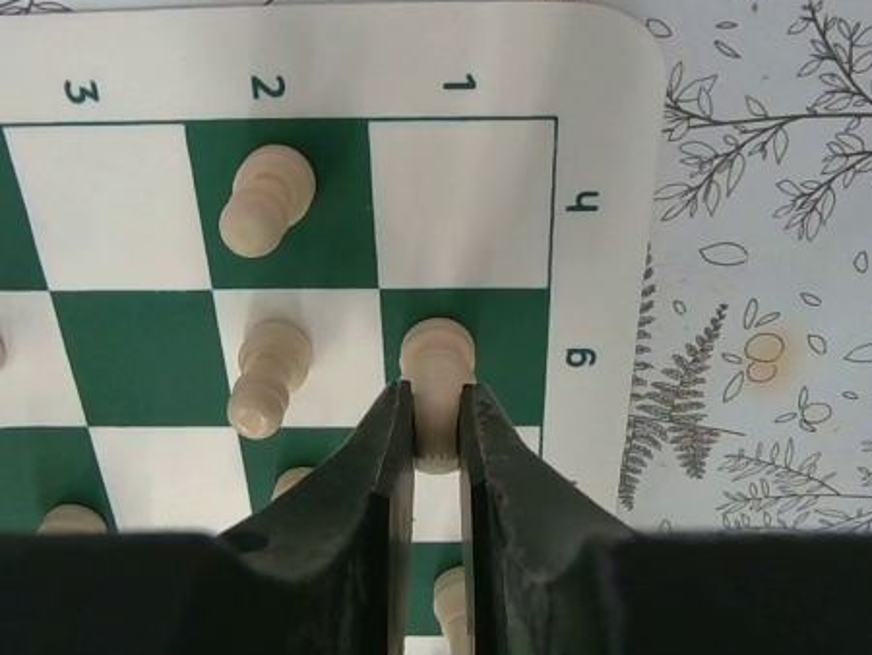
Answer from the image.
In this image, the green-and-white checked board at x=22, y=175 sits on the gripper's left.
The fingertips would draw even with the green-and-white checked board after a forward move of four centimetres.
